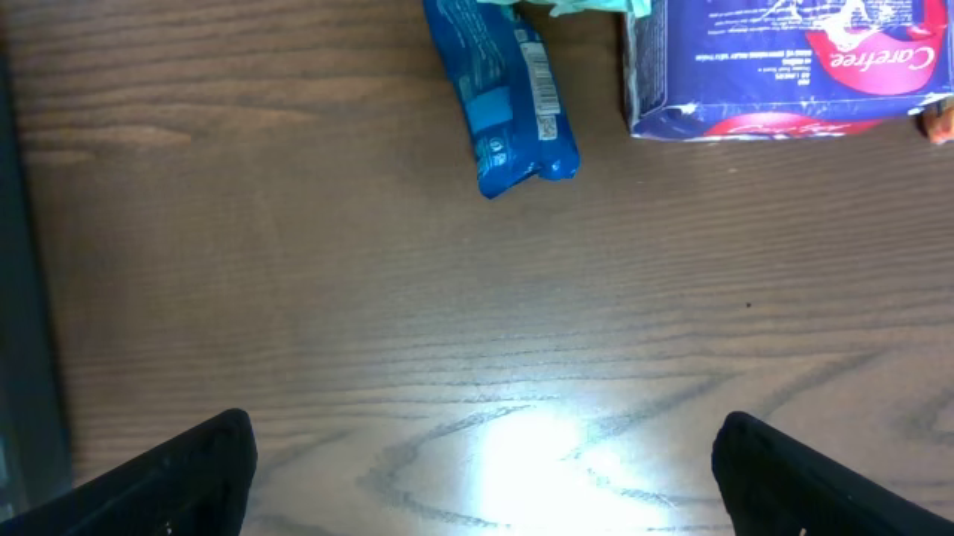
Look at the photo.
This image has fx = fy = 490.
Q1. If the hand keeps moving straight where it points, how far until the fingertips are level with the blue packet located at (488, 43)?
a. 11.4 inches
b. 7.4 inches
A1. b. 7.4 inches

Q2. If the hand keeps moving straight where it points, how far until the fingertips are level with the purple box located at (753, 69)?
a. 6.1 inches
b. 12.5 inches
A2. a. 6.1 inches

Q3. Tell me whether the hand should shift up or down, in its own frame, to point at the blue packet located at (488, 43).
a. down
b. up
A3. b. up

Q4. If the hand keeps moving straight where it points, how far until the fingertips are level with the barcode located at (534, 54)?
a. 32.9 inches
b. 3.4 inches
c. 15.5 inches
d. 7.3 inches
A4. d. 7.3 inches

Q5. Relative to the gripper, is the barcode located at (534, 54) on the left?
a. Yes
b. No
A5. b. No

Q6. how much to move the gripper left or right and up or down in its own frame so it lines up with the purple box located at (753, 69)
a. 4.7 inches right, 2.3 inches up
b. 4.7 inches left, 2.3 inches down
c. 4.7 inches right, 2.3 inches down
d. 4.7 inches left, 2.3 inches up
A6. a. 4.7 inches right, 2.3 inches up

